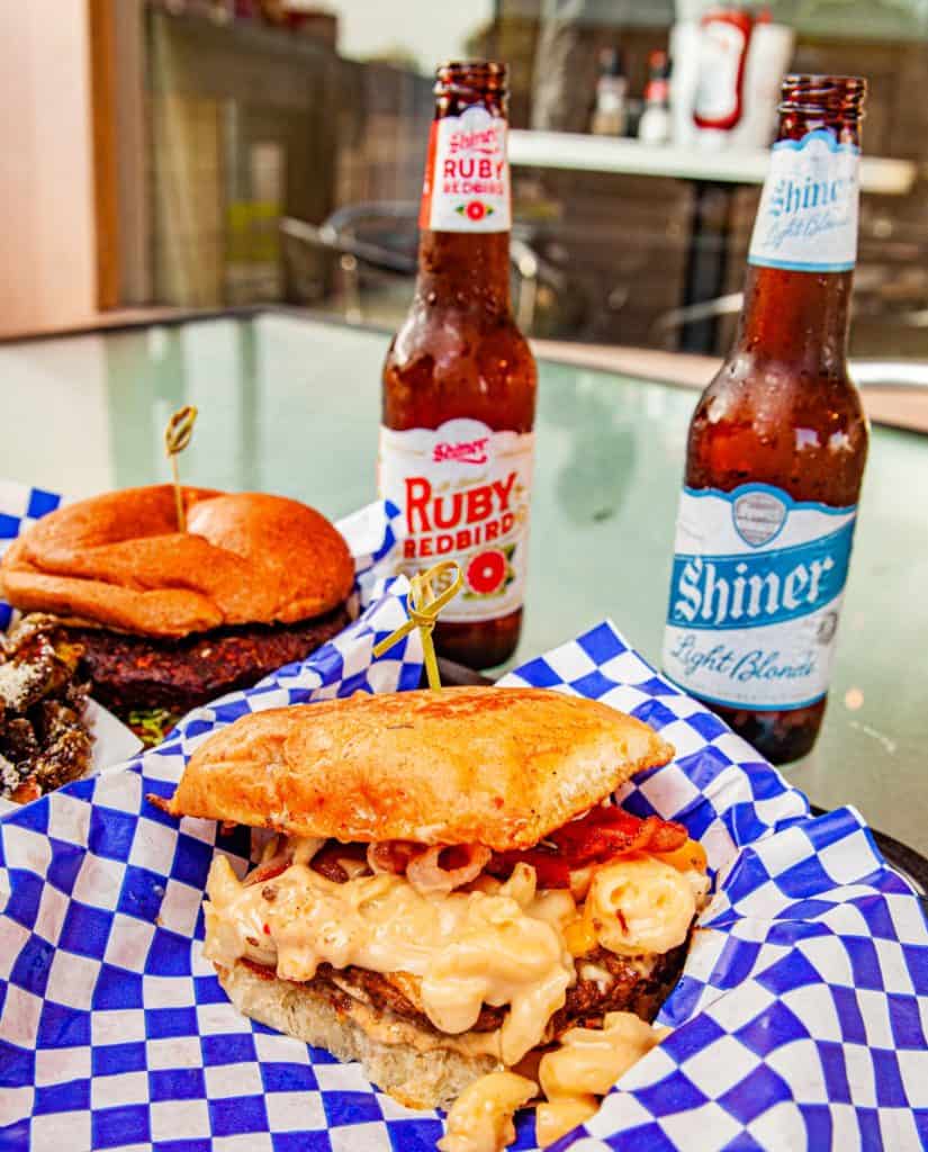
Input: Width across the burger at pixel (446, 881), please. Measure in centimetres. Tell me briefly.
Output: Just about 13.7cm.
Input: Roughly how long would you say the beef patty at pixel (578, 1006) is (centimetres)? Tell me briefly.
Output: Around 10.9cm, longest side.
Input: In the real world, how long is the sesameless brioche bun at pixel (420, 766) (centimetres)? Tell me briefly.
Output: That's around 12.5cm.
